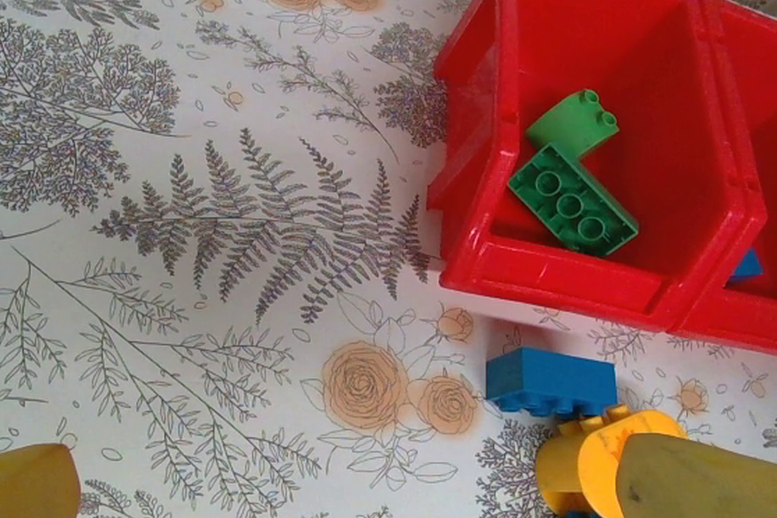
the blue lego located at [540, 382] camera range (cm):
23.2
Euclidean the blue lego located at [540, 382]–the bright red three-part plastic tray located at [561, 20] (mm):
203
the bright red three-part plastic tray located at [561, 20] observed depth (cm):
30.1
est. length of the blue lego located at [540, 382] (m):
0.056
